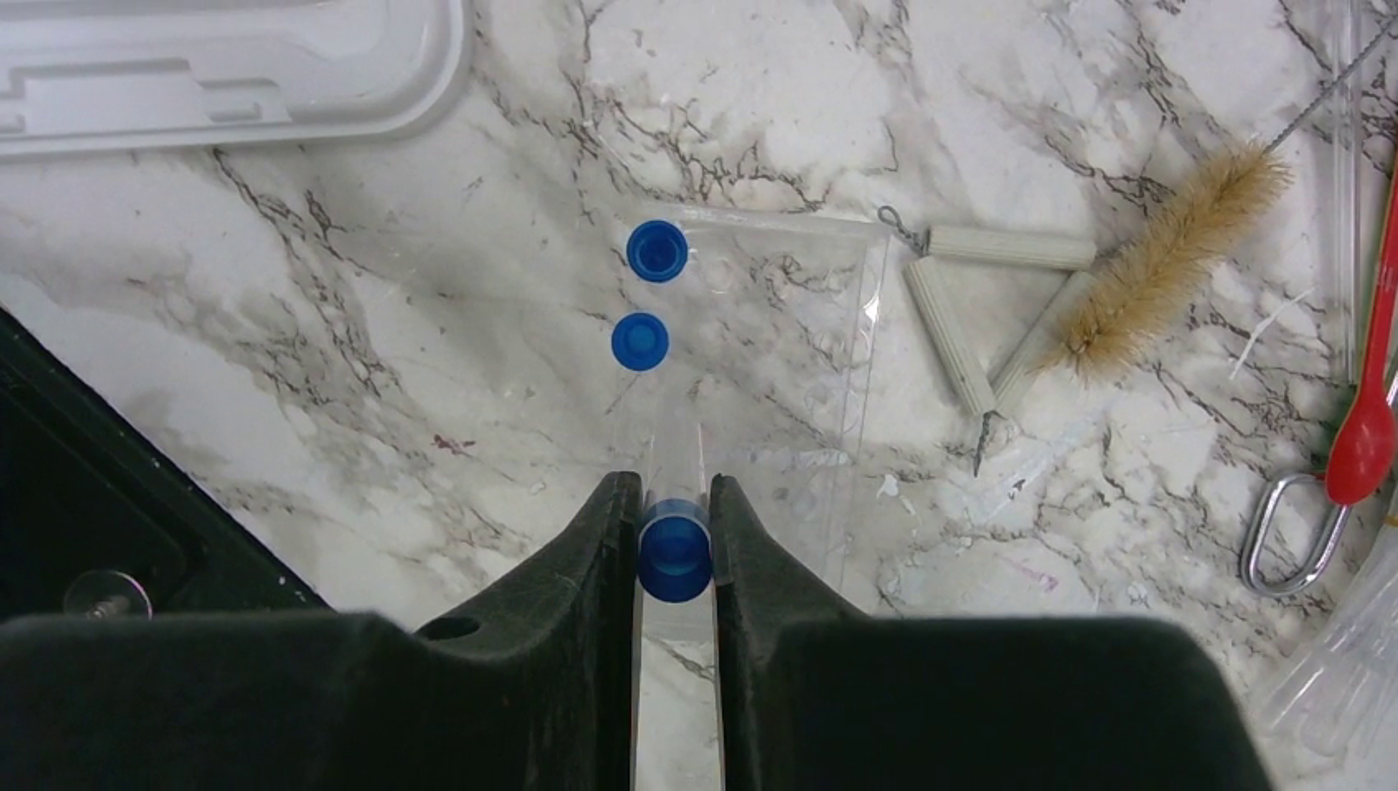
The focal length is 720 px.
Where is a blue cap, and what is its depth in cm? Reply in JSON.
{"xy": [656, 246], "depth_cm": 15.4}
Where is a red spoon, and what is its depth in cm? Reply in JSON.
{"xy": [1365, 440], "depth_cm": 23.6}
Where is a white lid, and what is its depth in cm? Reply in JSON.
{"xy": [129, 73], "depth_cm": 21.7}
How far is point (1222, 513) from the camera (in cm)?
25.5
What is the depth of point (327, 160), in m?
0.235
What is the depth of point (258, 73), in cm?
21.6
